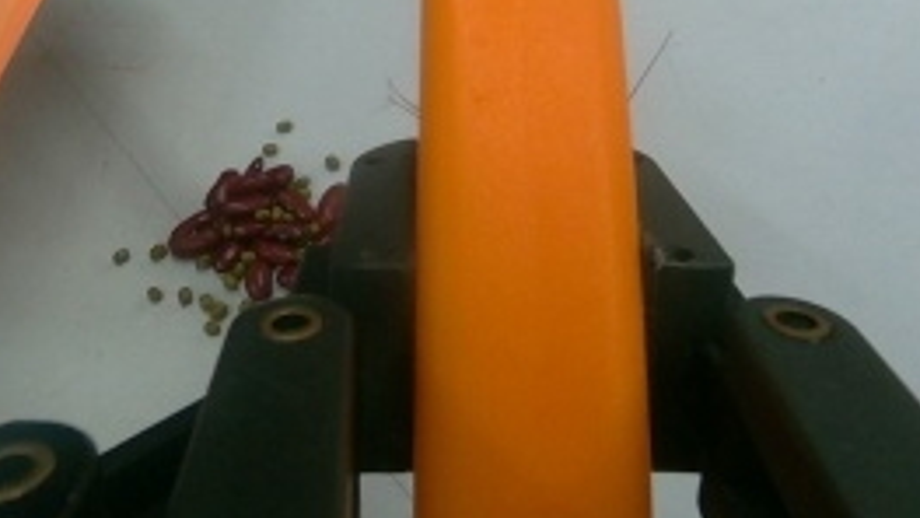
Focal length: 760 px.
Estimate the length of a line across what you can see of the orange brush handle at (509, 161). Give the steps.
Physical size ≈ 2.2 cm
Edge pixels: (421, 161), (631, 161)
Apparent size = 631 − 421 = 210 px
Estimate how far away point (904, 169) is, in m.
0.248
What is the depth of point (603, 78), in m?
0.083
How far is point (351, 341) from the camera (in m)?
0.070
